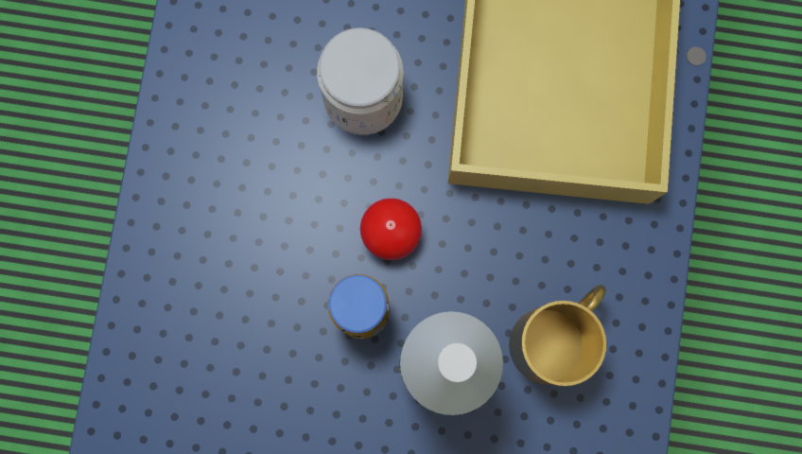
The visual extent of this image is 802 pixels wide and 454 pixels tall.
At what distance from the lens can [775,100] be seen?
2089 mm

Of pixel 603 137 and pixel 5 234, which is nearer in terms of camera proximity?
pixel 603 137

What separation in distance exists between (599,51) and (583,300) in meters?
0.287

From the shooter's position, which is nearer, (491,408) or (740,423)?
(491,408)

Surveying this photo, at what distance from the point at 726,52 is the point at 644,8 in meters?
1.040

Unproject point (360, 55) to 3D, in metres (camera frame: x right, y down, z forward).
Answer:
(-0.041, -0.173, 1.020)

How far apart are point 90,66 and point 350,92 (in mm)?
1245

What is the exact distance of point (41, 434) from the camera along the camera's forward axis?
198.8 cm

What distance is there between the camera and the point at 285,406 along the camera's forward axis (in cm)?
109.0

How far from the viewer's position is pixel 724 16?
2.114 meters

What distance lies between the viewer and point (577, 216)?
1120 mm

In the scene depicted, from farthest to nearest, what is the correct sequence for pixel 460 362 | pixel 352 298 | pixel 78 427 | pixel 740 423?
pixel 740 423, pixel 78 427, pixel 352 298, pixel 460 362

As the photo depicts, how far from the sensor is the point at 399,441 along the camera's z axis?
1.085m

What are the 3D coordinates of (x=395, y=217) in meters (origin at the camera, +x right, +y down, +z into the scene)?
(-0.005, -0.010, 1.058)

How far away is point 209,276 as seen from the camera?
3.636ft

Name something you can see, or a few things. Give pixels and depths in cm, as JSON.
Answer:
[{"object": "mug", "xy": [560, 340], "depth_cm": 109.7}, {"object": "bottle", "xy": [451, 363], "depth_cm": 78.8}]

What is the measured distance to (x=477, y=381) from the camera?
32.57 inches

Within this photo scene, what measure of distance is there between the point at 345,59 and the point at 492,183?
0.211m
